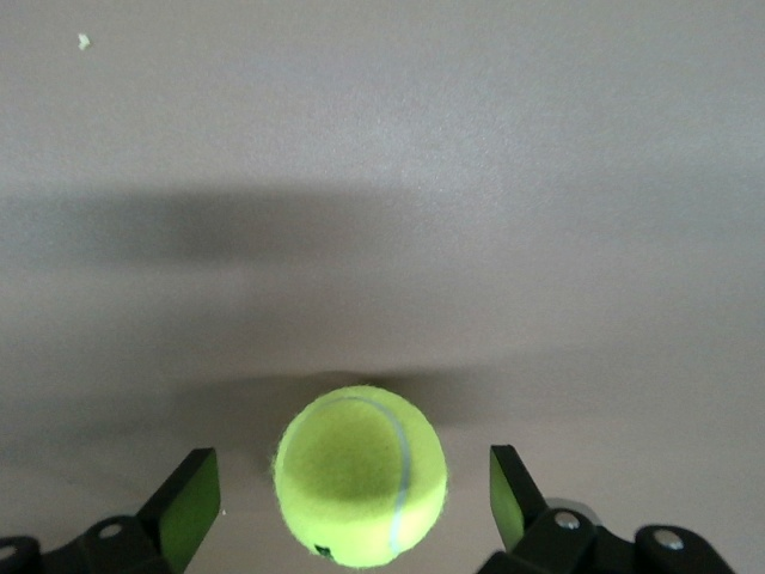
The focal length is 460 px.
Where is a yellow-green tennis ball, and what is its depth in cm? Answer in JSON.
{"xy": [360, 463], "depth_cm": 16.1}
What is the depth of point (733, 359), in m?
0.226
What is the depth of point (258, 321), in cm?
19.7
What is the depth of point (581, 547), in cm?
9.6
